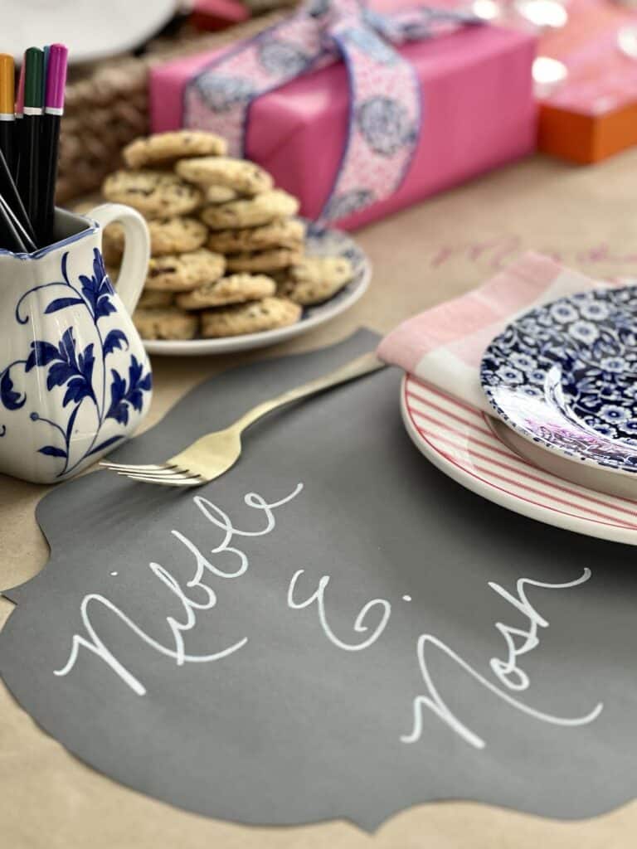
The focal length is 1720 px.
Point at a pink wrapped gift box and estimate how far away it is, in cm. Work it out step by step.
Pixel: (449, 133)
Edge pixels: (153, 130), (534, 103)
Apparent size = √((534 - 153)² + (130 - 103)²) = 382 px
Physical size ≈ 25.0 cm
Depth = focal length · physical size / apparent size = 1720 · 25.0 / 382 = 112.6 cm
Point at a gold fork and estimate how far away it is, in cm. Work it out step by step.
Pixel: (229, 439)
Edge pixels: (133, 478), (377, 358)
Apparent size = √((377 - 133)² + (478 - 358)²) = 272 px
Physical size ≈ 13.6 cm
Depth = focal length · physical size / apparent size = 1720 · 13.6 / 272 = 86.0 cm
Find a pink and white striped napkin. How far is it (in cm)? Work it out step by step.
Pixel: (474, 324)
Edge pixels: (405, 370), (568, 269)
Apparent size = √((568 - 405)² + (370 - 269)²) = 192 px
Physical size ≈ 10.1 cm
Depth = focal length · physical size / apparent size = 1720 · 10.1 / 192 = 90.5 cm
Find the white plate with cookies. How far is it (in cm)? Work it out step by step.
Pixel: (225, 249)
Edge pixels: (115, 173), (324, 321)
Apparent size = √((324 - 115)² + (321 - 173)²) = 256 px
Physical size ≈ 14.1 cm
Depth = focal length · physical size / apparent size = 1720 · 14.1 / 256 = 94.7 cm
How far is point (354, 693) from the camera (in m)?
0.725
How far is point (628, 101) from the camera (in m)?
1.211
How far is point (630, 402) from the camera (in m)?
0.850
